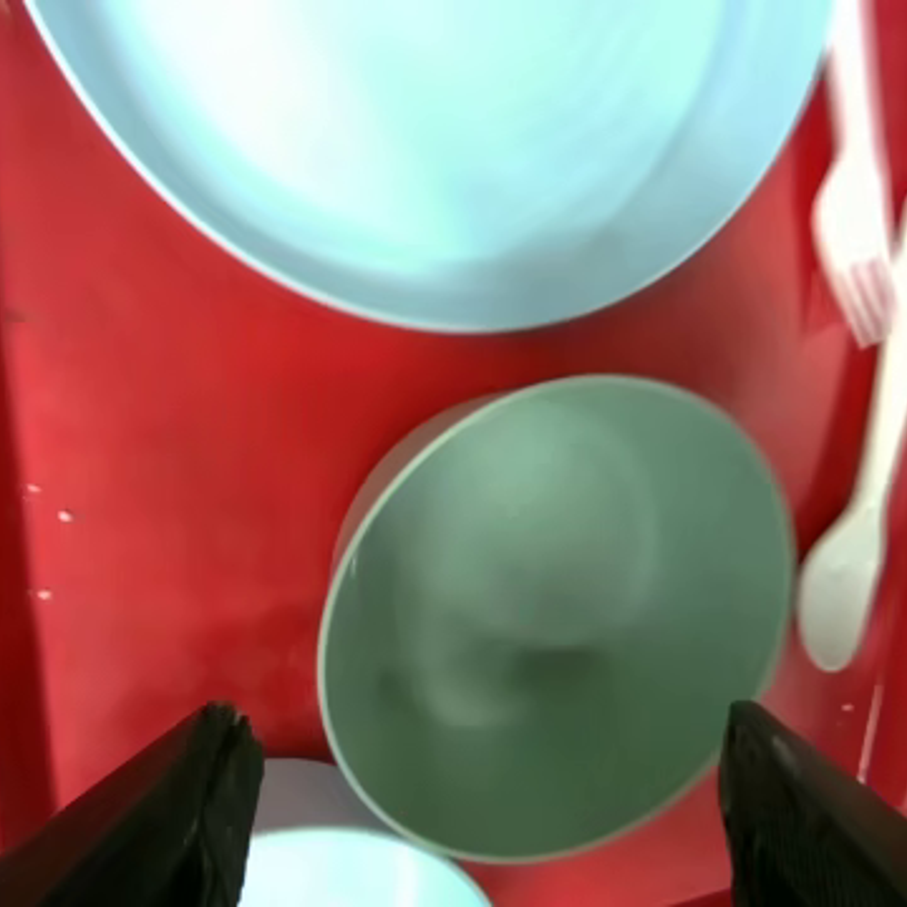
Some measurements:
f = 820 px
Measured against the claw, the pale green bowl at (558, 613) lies right.
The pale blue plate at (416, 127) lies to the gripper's left.
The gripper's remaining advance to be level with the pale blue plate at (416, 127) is 0.132 m.
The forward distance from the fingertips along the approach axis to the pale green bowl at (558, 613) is 0.123 m.
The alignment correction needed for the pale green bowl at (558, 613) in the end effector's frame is 0.019 m right and 0.073 m down.
